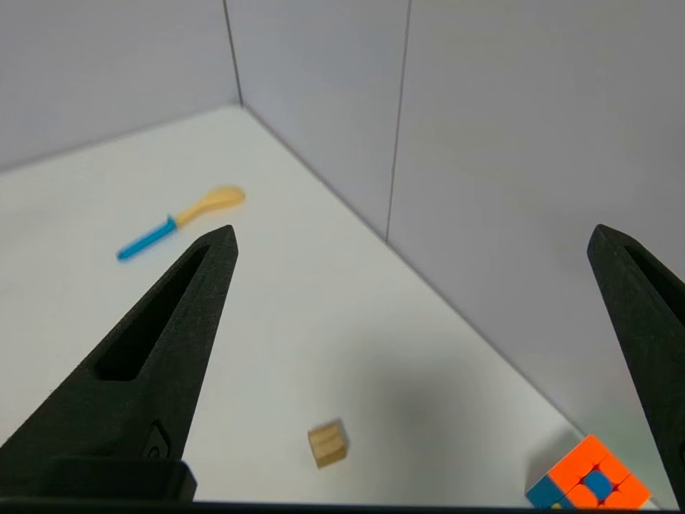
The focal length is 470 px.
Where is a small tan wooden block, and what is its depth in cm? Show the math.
Pixel: (327, 443)
Endpoints: (322, 424), (336, 463)
Size in pixels = sqrt((336 - 322)^2 + (463 - 424)^2) = 41 px
Physical size: about 3.7 cm
Depth = focal length * physical size / size in pixels = 470 * 3.7 / 41 = 42.4 cm
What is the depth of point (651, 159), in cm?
27.8
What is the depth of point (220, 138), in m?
0.73
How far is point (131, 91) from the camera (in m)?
0.68
